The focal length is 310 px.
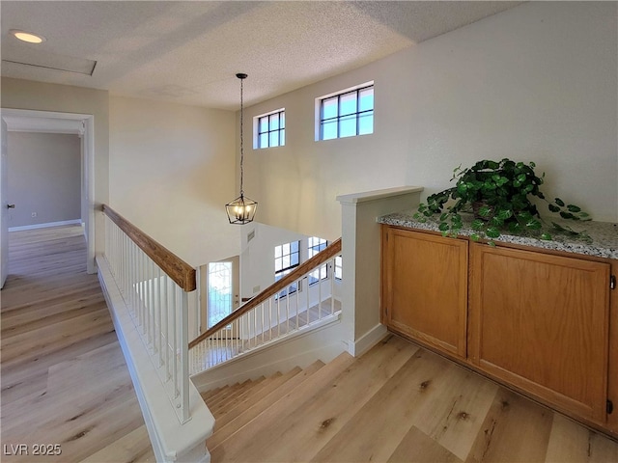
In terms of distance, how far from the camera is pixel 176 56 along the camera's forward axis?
278 cm

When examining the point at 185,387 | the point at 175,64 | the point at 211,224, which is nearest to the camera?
the point at 185,387

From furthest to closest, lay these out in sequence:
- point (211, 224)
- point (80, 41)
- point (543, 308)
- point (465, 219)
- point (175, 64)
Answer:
point (211, 224), point (175, 64), point (80, 41), point (465, 219), point (543, 308)

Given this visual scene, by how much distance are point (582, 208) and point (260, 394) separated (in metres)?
2.46

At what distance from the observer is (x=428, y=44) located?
2.55 m

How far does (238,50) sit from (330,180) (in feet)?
5.36

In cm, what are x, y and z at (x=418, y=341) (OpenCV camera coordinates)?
(74, 74, 206)

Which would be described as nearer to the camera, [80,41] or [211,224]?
[80,41]

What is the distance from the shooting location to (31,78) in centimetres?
333

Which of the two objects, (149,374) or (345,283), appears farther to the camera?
(345,283)

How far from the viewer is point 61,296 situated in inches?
121

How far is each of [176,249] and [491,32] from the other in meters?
4.80

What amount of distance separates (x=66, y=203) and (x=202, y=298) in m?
3.93

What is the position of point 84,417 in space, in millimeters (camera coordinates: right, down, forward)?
(-1204, 997, 1646)

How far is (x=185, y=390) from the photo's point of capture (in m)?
1.25

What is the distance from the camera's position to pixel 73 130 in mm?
5859

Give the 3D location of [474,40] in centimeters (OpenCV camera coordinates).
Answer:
(123, -141, 227)

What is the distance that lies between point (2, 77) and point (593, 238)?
17.2 ft

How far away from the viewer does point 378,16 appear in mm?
2123

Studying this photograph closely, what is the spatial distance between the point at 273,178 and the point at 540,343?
374 centimetres

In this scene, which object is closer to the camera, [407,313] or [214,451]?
[214,451]

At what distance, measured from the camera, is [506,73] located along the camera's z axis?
2.13 metres

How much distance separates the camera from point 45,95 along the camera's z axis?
3.48m
